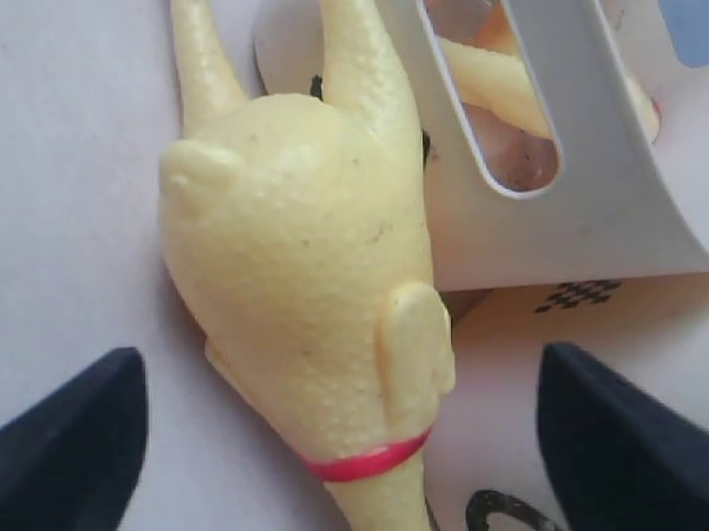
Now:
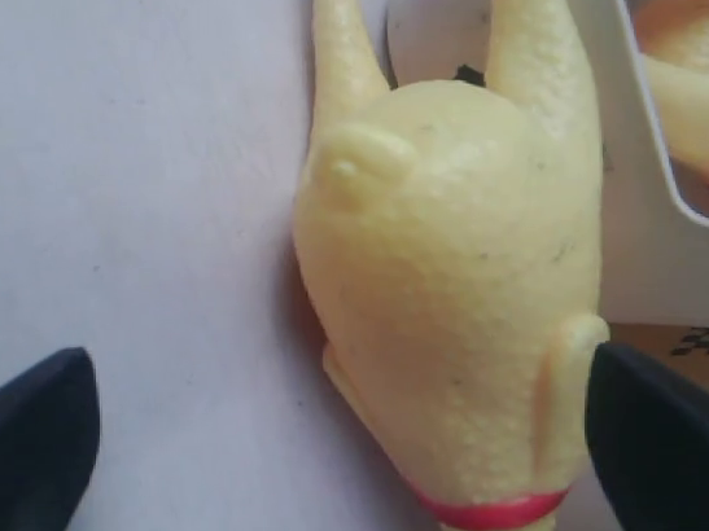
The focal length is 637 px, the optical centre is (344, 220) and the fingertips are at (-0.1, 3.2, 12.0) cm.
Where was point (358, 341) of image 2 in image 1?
[221, 327]
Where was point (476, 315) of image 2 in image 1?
[309, 292]
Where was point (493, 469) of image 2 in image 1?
[352, 425]
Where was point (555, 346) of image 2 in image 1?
[383, 312]
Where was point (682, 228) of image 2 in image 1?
[497, 202]
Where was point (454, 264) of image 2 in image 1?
[282, 252]
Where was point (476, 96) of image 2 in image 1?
[302, 106]
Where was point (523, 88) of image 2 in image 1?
[347, 96]
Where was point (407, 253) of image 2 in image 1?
[242, 247]
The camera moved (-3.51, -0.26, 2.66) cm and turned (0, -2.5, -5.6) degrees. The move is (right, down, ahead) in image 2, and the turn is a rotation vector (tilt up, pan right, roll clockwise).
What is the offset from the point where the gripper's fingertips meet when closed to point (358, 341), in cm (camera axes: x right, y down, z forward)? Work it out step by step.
Match in image 1: (221, 327)
Lens distortion: small
Corrected for the turn = (221, 327) rotated by (0, 2.5, 5.6) degrees = (240, 315)
Shift in x = 240 - 358 = -118 px
Pixels from centre = 240 - 344 = -104 px
Depth = (focal length * move right - pixels from centre * move ahead) / shift = (637 * (-3.51) - (-104) * 2.66) / (-118) = (-2235.87 - (-276.64)) / (-118) = -1959.23 / (-118) = 16.6 cm
Right of the camera = (x - centre x) * depth / focal length = (358 - 344) * 16.6 / 637 = 0.4 cm
Down from the camera = (y - centre y) * depth / focal length = (341 - 220) * 16.6 / 637 = 3.2 cm
Offset = (right, down, depth) - fingertips = (0.4, 3.2, 16.6) - (-0.1, 3.2, 12.0) = (0.5, 0.0, 4.6) cm
Would closing now pinch that exact spot? no
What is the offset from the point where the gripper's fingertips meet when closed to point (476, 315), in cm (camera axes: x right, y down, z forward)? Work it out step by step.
Match in image 1: (309, 292)
Lens distortion: small
Corrected for the turn = (309, 292) rotated by (0, 2.5, 5.6) degrees = (330, 289)
Shift in x = 330 - 476 = -146 px
Pixels from centre = 330 - 344 = -14 px
Depth = (focal length * move right - pixels from centre * move ahead) / shift = (637 * (-3.51) - (-14) * 2.66) / (-146) = (-2235.87 - (-37.24)) / (-146) = -2198.63 / (-146) = 15.1 cm
Right of the camera = (x - centre x) * depth / focal length = (476 - 344) * 15.1 / 637 = 3.1 cm
Down from the camera = (y - centre y) * depth / focal length = (315 - 220) * 15.1 / 637 = 2.3 cm
Offset = (right, down, depth) - fingertips = (3.1, 2.3, 15.1) - (-0.1, 3.2, 12.0) = (3.2, -0.9, 3.1) cm
Would closing now pinch that exact spot? no
